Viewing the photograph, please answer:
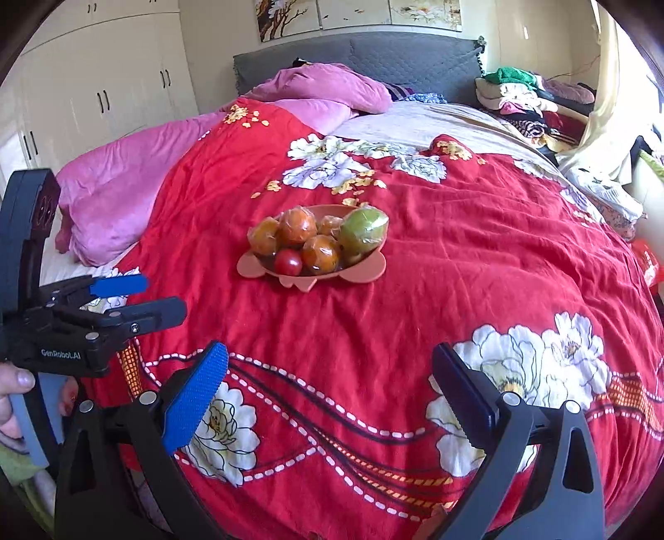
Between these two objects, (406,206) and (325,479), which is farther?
(406,206)

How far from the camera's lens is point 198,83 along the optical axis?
1922 mm

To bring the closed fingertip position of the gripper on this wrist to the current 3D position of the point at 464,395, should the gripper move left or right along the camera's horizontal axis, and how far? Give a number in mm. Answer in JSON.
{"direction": "right", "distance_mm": 48}

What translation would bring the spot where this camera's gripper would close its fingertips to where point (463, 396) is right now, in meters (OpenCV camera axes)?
(0.048, 0.008, -0.054)

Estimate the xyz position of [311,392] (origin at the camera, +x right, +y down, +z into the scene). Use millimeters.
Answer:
(-12, 87, 173)

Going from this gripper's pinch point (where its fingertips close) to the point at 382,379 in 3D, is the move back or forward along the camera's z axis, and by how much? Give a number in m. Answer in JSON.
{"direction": "forward", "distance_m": 0.045}

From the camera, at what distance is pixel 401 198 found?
0.335 m

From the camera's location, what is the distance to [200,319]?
0.235m

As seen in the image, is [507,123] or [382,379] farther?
[507,123]

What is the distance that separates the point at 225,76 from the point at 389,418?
283.6 centimetres

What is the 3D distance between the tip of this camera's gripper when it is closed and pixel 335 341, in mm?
76

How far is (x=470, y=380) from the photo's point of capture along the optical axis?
0.075m

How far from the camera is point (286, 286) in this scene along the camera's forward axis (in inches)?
9.29

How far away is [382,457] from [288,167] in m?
0.500

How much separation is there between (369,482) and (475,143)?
2.724ft

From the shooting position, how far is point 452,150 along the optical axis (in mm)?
432

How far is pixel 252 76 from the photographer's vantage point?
5.469ft

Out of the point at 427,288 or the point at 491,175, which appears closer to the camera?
the point at 427,288

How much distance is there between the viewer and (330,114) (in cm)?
71.4

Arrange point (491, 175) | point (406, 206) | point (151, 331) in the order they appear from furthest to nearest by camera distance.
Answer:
point (491, 175), point (406, 206), point (151, 331)

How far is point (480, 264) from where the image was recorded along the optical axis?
0.230m

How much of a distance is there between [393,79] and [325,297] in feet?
6.529

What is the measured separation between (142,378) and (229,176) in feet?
1.317

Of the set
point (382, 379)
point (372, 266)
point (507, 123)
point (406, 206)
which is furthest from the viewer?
point (507, 123)

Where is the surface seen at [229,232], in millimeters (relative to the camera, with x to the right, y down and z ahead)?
(-135, -56, 326)

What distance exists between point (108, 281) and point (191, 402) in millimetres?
174

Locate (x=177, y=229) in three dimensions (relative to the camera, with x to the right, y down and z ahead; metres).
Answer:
(-0.255, -0.075, 0.372)
